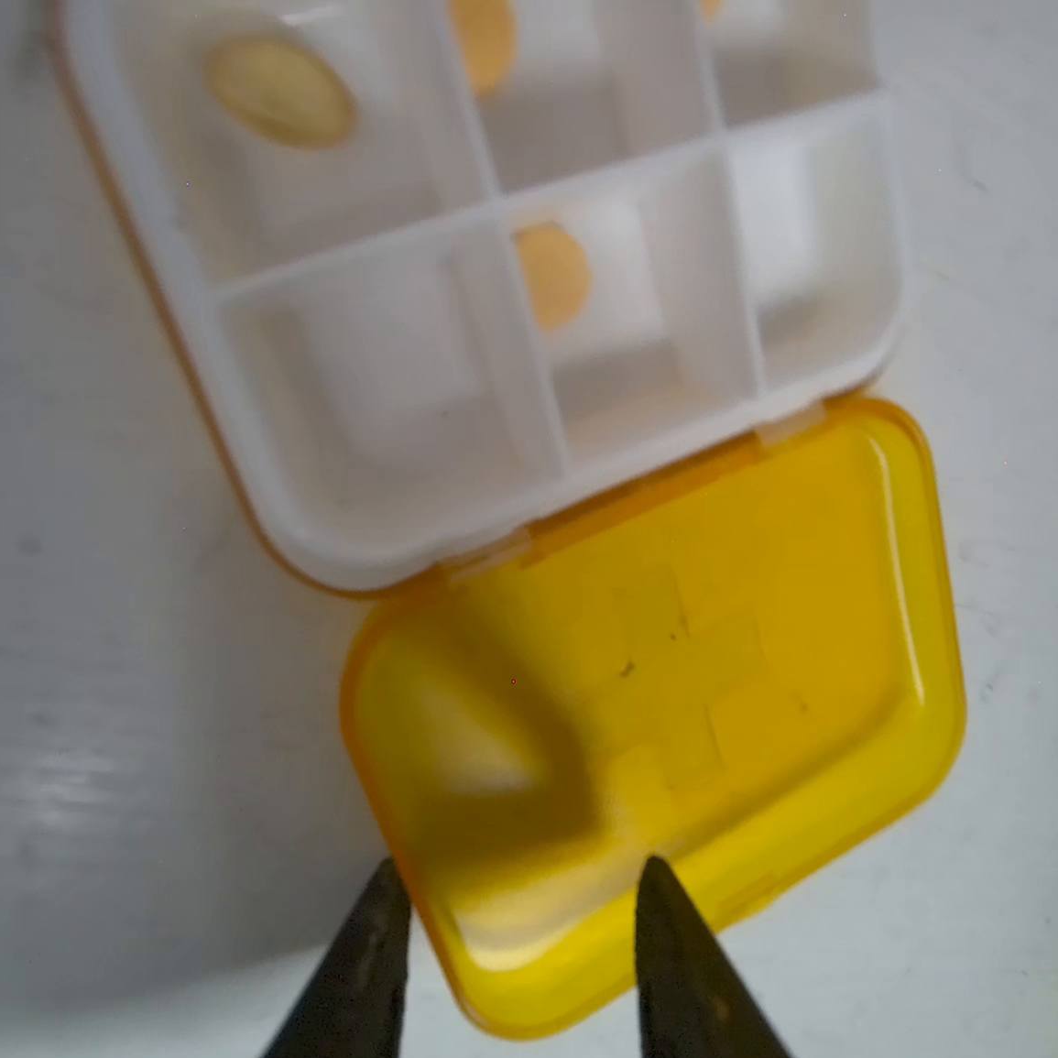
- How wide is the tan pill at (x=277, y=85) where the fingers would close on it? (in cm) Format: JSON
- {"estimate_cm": 1.1}
